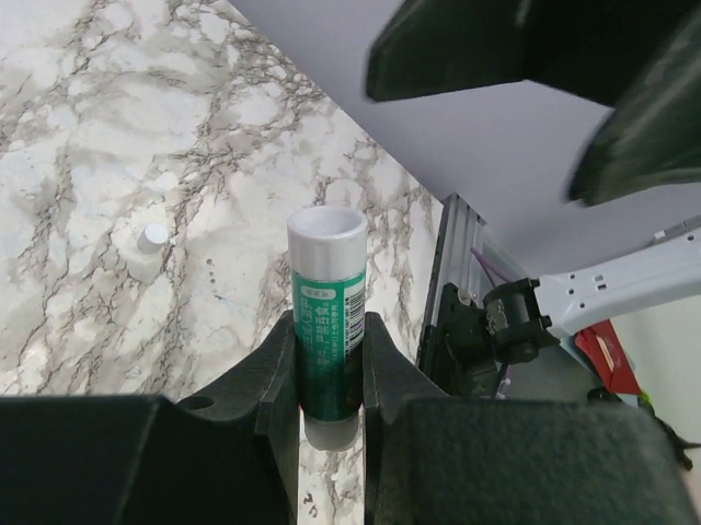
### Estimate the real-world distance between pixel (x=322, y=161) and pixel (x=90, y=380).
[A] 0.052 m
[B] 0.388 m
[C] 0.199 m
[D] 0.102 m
[B]

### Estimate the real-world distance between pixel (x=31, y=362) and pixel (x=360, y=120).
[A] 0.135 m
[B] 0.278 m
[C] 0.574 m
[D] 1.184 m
[C]

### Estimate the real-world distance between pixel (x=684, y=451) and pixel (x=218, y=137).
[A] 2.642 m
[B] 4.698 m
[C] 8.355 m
[A]

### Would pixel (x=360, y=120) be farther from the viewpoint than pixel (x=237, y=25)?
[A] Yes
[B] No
[A]

